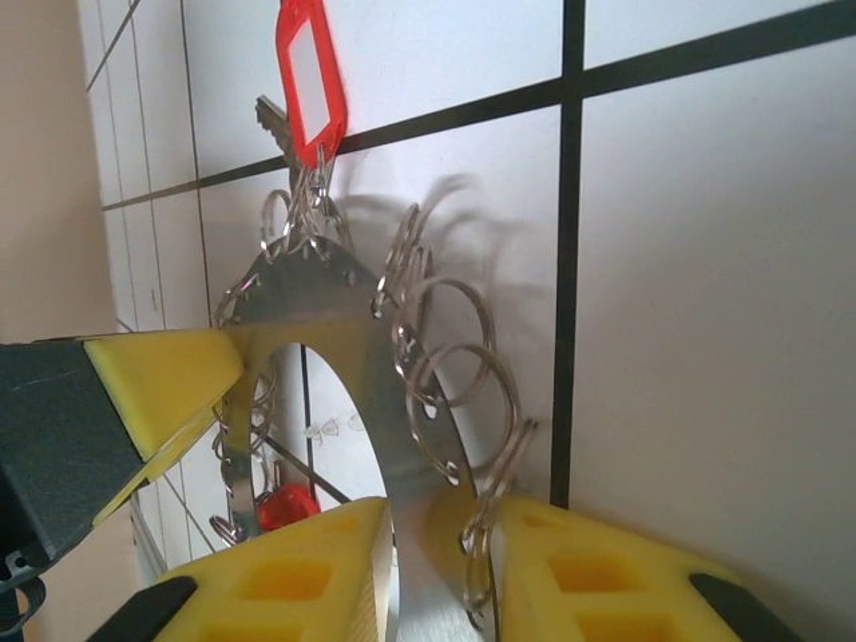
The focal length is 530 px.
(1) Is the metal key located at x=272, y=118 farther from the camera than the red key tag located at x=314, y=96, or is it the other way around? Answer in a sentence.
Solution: Checking the metal key located at x=272, y=118 against the red key tag located at x=314, y=96, the farther from the camera turns out to be the metal key.
